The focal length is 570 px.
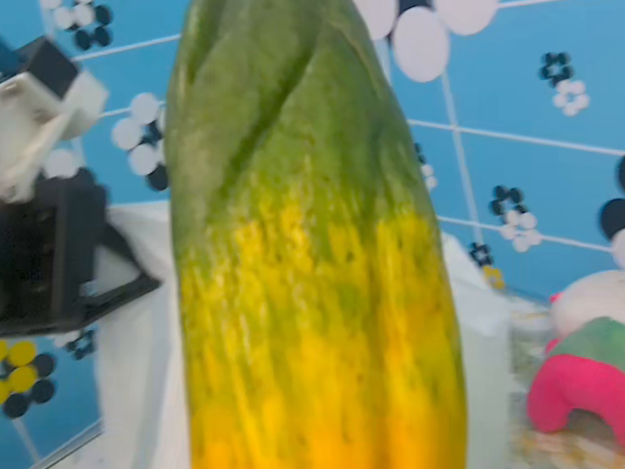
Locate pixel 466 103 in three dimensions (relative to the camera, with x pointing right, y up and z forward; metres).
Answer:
(0.202, 0.160, 0.724)

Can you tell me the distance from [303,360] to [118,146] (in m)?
0.666

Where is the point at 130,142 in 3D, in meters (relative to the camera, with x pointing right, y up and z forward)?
(-0.217, 0.105, 0.688)

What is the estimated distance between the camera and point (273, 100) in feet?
0.228

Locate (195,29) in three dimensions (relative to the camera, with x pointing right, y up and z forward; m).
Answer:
(-0.016, 0.026, 0.077)

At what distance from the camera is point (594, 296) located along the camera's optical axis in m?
0.555

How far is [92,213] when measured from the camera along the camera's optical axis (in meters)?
0.284

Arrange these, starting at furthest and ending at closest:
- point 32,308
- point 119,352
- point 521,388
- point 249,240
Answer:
1. point 521,388
2. point 119,352
3. point 32,308
4. point 249,240

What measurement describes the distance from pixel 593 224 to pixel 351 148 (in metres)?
0.669

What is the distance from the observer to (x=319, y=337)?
0.207ft

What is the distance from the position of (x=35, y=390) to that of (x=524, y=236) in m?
0.619

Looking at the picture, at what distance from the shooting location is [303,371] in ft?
0.206

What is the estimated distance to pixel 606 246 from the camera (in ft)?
2.132

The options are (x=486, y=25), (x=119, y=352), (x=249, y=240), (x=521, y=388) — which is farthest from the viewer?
(x=486, y=25)

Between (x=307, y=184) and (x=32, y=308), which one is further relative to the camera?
(x=32, y=308)

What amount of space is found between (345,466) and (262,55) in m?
0.046

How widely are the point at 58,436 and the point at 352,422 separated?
73.9cm

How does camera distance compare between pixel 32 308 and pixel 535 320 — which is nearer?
pixel 32 308

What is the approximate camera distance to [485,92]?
2.289ft

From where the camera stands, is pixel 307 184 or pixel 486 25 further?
pixel 486 25

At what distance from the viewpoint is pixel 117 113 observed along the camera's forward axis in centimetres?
67.1

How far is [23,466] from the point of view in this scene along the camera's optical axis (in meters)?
0.682

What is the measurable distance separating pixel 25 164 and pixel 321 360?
281 mm
